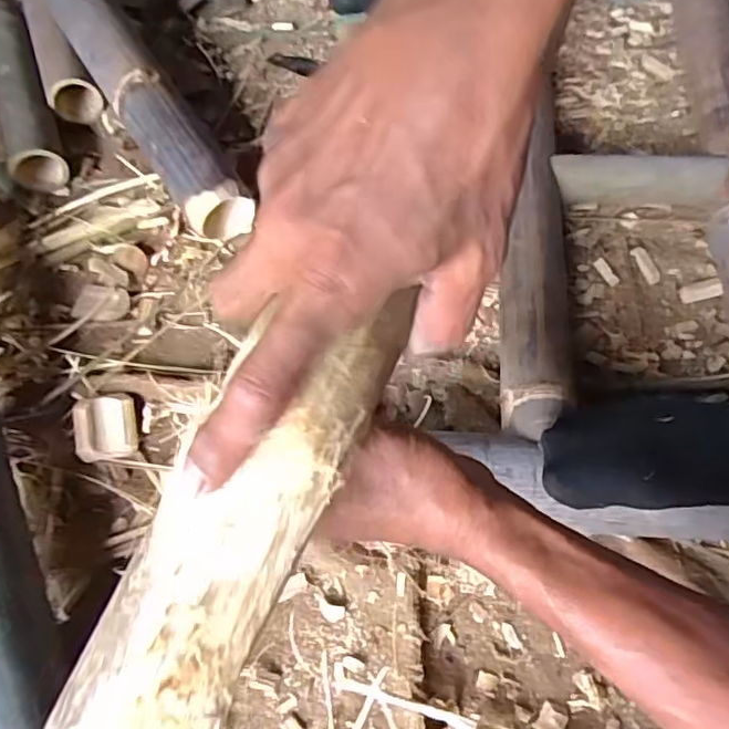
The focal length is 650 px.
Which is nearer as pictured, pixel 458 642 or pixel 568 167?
pixel 458 642

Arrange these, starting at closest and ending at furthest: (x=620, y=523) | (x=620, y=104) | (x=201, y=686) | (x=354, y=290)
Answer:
(x=354, y=290), (x=201, y=686), (x=620, y=523), (x=620, y=104)

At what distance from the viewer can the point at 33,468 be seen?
21.90 inches

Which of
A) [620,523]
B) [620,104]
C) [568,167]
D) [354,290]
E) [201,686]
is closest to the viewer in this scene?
[354,290]

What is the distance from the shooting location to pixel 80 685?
0.806ft

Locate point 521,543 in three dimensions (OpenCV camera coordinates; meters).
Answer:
(0.076, 0.086, 0.307)

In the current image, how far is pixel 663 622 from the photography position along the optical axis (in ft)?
0.905

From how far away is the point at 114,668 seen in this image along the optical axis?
0.778 ft

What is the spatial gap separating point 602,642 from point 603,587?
0.024m

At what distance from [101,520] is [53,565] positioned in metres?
0.050

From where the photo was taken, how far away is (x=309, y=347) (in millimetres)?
223

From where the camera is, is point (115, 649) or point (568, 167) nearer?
point (115, 649)

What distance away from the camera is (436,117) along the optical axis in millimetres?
198

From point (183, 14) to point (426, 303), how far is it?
739mm

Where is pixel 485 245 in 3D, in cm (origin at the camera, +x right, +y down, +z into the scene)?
(4.1, -4.1, 22.4)

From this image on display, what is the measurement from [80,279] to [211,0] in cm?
41.3

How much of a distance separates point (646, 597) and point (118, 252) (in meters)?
0.565

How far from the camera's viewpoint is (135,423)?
1.876 ft

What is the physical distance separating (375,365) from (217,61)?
2.136ft

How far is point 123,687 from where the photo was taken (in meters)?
0.234

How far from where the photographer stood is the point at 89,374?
583 mm

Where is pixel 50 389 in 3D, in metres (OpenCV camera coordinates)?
(-0.279, 0.023, 0.573)

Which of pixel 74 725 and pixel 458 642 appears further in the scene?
pixel 458 642
